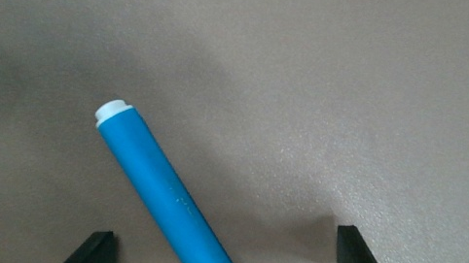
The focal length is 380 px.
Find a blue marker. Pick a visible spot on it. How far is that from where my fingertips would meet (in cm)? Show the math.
Where the fingertips would meet: at (226, 234), depth ~ 16.4 cm
Blue marker: at (172, 209), depth ~ 13.3 cm
Forward = object depth - fingertip depth = 13.3 - 16.4 = -3.1 cm
Right of the fingertips ~ -1.7 cm
Down from the fingertips ~ -2.0 cm
Distance = sqrt(forward**2 + right**2 + down**2) = sqrt((-3.1)**2 + (-1.7)**2 + (-2.0)**2) = 4.1 cm
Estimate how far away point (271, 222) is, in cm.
14.6
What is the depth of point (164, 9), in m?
0.15
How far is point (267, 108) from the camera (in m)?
0.15
